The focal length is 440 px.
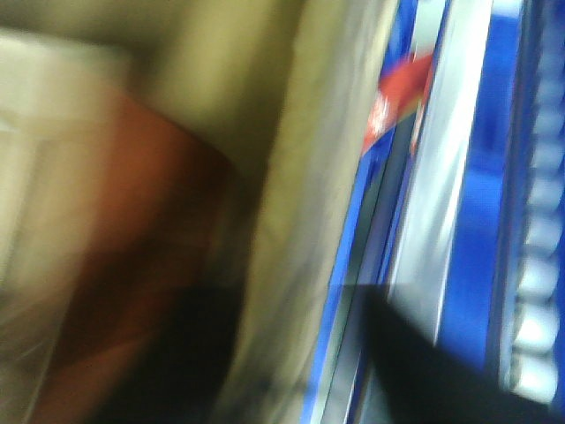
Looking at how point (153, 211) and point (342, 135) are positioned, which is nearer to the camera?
point (342, 135)

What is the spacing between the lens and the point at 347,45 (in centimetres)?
8.7

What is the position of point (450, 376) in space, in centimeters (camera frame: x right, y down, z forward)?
(2.8, 2.9, 7.2)

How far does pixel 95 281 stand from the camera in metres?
0.136

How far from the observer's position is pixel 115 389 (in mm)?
71

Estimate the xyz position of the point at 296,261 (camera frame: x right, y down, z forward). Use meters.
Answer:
(0.003, 0.013, 0.087)

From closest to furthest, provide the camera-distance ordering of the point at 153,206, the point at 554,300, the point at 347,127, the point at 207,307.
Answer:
the point at 207,307 → the point at 347,127 → the point at 153,206 → the point at 554,300

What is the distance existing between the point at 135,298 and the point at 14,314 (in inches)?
1.76

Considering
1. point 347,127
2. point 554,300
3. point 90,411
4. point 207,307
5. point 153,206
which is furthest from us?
point 554,300

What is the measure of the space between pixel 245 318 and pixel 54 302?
0.275ft

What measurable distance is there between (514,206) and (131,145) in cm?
34.0

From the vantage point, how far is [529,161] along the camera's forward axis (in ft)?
1.156

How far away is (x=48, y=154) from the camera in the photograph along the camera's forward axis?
13.9 centimetres

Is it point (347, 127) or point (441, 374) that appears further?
point (347, 127)

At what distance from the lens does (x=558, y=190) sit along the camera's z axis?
1.400 feet

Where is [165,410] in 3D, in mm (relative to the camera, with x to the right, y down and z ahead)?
(-18, 34, 69)

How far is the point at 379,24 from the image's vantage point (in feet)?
0.516

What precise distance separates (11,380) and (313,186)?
0.118 meters

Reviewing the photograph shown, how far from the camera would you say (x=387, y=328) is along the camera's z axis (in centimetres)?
9.2

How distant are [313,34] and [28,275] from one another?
12.6cm

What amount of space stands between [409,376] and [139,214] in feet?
0.322

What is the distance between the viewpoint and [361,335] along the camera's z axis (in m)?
0.108

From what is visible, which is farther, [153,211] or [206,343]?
[153,211]
